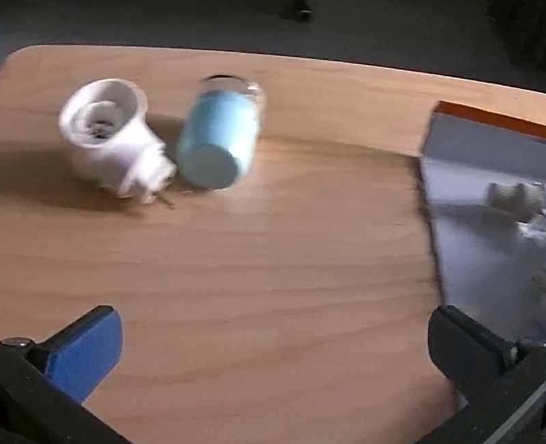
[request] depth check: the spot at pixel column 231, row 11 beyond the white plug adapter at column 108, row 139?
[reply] Yep.
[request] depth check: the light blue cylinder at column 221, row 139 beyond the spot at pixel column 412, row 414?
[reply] Yep.
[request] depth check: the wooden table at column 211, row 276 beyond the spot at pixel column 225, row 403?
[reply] Yep.
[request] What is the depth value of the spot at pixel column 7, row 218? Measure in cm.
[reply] 27.4 cm.
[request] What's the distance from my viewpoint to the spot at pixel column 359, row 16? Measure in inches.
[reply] 52.9 in.
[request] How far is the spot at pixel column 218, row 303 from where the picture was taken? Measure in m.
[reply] 0.259 m.
